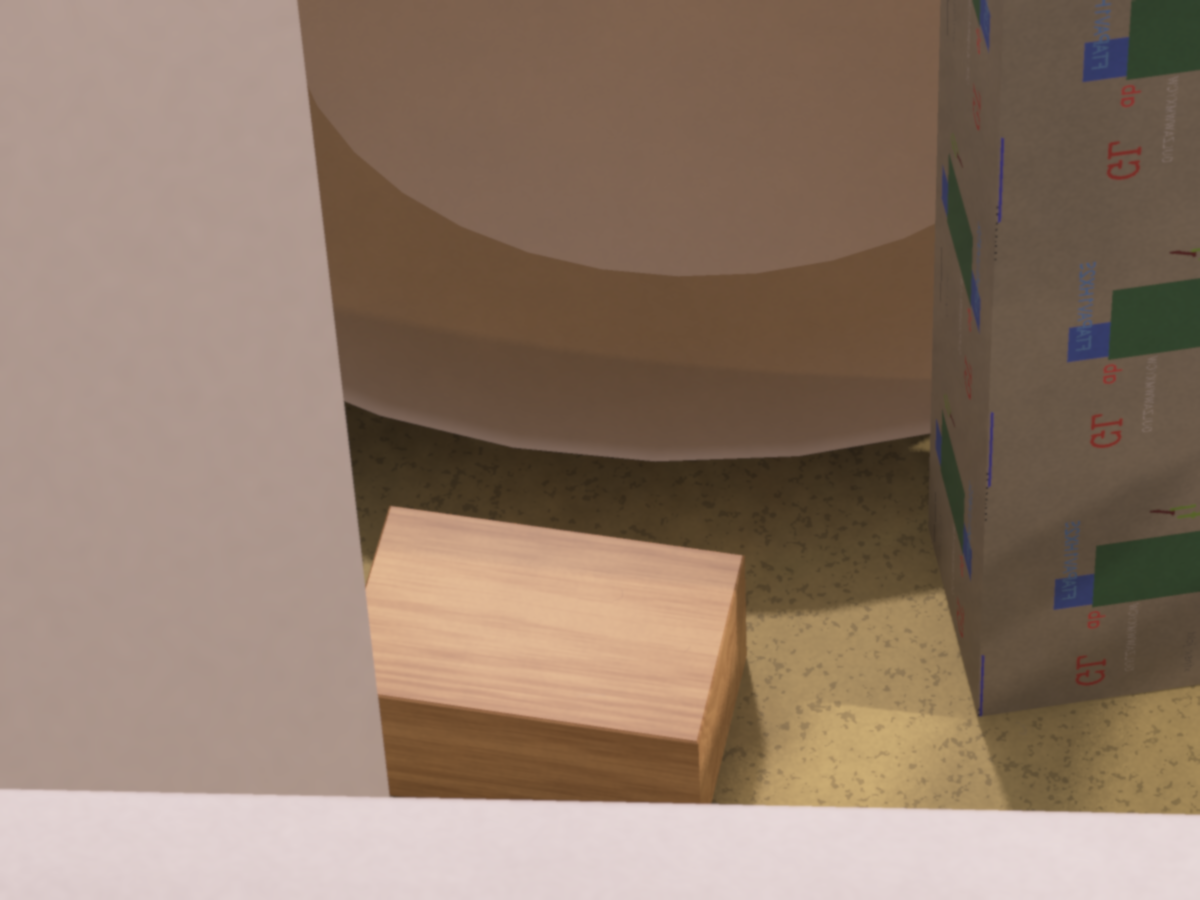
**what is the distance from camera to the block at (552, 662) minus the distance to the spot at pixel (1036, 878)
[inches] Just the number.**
15.0

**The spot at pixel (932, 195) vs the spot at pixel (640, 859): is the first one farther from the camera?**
yes

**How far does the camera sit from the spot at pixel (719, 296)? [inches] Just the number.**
31.3

